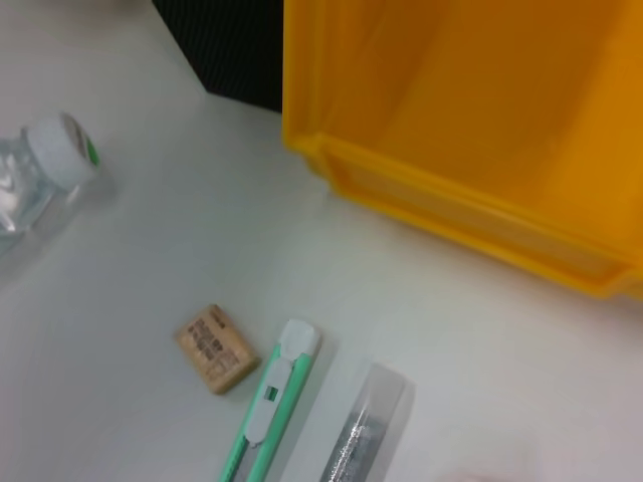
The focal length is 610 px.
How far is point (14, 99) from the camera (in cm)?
32.1
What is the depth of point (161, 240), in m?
0.280
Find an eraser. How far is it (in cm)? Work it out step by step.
Position in the image: (216, 347)
Opposite edges: (192, 319), (240, 380)
Span in pixels = √((240 - 192)² + (380 - 319)²) = 78 px
Physical span ≈ 3.2 cm
Depth = focal length × physical span / span in pixels = 610 × 3.2 / 78 = 25.0 cm
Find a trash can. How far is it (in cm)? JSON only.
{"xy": [452, 132], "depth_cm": 27.2}
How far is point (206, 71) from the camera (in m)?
0.285
